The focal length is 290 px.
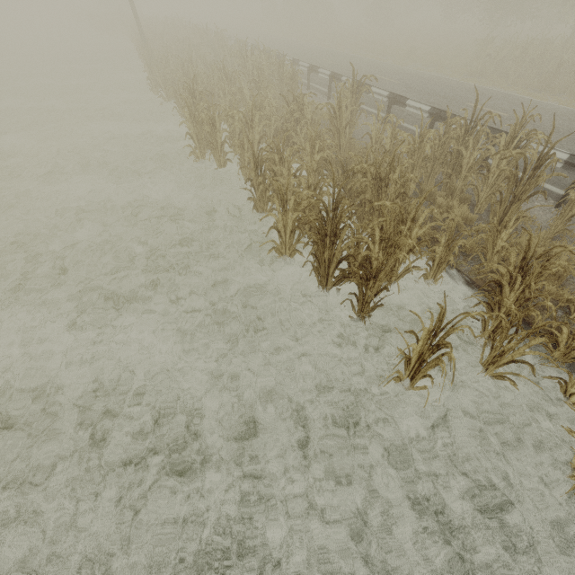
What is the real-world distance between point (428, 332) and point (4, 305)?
7078 millimetres

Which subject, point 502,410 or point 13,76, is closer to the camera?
point 502,410

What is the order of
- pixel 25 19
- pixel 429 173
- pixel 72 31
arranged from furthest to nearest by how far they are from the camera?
pixel 25 19
pixel 72 31
pixel 429 173

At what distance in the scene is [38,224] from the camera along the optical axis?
23.3 feet

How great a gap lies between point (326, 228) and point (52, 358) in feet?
15.6

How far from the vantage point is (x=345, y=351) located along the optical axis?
448cm

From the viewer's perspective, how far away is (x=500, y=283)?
399 centimetres

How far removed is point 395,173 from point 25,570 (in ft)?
22.9

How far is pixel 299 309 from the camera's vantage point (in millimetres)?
5086

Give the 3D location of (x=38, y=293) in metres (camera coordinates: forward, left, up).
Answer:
(5.48, 4.75, -0.11)

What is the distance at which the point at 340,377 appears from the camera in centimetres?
419

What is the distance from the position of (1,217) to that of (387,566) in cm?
1043

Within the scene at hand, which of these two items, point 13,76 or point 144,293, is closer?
point 144,293

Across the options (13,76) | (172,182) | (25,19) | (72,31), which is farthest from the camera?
(25,19)

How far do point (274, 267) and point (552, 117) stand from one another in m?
11.9

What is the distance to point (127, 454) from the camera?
356cm

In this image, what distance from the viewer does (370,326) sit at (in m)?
4.80

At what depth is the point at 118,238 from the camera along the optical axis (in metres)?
6.63

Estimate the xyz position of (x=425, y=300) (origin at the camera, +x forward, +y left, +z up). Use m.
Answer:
(5.16, -2.48, -0.23)

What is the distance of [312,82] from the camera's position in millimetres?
14578

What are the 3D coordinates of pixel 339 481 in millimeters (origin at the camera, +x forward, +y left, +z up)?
(3318, -596, -2235)

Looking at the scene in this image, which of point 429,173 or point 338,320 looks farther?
point 429,173

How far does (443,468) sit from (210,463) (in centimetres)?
276
